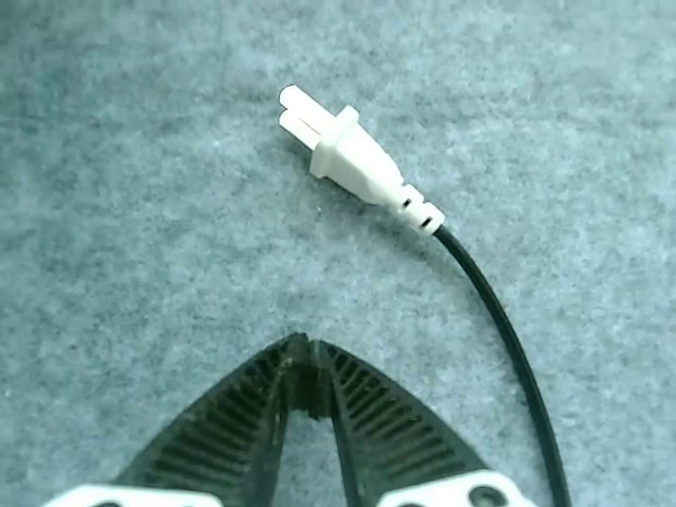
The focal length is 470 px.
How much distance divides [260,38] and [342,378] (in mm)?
104

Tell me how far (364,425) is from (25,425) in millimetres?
92

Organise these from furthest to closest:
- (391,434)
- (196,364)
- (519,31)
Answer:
(519,31) → (196,364) → (391,434)

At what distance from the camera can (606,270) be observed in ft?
0.460

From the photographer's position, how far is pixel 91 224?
5.15 inches

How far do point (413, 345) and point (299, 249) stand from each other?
1.64 inches

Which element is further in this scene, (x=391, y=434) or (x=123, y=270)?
(x=123, y=270)

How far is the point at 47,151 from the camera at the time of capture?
0.133 metres

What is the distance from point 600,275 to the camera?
14.0cm

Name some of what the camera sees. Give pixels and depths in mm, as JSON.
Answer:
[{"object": "two-prong plug", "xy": [355, 158], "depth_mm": 121}]

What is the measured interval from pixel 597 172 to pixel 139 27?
144 mm

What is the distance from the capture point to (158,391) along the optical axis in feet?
0.410

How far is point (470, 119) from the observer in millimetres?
146

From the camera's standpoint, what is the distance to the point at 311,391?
10.9 cm

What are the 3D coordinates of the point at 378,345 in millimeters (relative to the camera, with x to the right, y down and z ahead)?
(8, 25, 132)

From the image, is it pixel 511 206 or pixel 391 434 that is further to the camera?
pixel 511 206

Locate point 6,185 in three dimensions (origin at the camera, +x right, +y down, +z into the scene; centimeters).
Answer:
(-9.4, -1.9, 13.1)

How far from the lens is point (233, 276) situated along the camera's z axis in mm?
131
